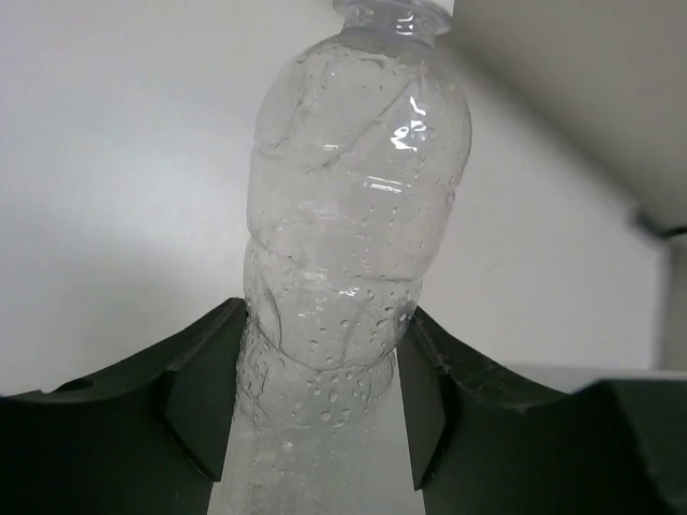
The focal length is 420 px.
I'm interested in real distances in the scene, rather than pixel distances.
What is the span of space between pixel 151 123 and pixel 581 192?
604 millimetres

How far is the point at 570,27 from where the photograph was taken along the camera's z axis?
44.1cm

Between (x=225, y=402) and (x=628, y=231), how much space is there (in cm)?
78.3

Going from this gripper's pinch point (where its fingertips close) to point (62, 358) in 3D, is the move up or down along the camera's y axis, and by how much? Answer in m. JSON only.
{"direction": "down", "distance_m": 0.055}

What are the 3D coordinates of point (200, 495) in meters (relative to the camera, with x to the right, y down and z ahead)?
(-0.032, 0.055, 0.099)

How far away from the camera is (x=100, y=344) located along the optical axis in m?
0.321

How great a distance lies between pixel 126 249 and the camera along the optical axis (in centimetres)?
33.5

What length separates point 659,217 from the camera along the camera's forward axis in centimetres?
71.1

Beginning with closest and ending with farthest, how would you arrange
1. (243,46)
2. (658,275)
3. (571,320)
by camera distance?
(243,46) < (571,320) < (658,275)

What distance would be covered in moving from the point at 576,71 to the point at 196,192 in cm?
45.3

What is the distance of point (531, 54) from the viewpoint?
48.5 centimetres

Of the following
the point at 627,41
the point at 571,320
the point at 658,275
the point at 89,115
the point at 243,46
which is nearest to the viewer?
the point at 89,115

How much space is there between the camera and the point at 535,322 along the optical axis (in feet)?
1.840

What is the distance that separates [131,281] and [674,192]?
2.485 ft

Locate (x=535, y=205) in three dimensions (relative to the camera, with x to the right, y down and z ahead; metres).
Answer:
(0.278, -0.078, 0.583)

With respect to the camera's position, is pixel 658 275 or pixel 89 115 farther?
pixel 658 275

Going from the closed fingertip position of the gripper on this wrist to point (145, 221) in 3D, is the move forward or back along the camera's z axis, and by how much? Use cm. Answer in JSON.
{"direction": "forward", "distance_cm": 19.4}

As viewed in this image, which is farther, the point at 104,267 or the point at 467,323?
the point at 467,323

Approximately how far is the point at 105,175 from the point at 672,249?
2.989 feet

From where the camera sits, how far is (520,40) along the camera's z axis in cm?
47.2

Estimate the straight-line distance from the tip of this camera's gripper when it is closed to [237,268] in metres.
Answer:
0.242

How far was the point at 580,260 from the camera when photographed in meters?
0.623

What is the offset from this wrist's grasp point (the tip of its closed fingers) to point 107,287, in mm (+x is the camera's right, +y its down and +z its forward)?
(-172, 3, 177)

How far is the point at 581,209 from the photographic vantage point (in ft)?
2.087

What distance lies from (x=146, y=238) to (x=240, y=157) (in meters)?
0.112

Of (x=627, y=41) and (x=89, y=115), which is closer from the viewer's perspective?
(x=89, y=115)

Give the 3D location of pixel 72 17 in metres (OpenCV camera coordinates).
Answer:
(-0.208, -0.193, 0.330)
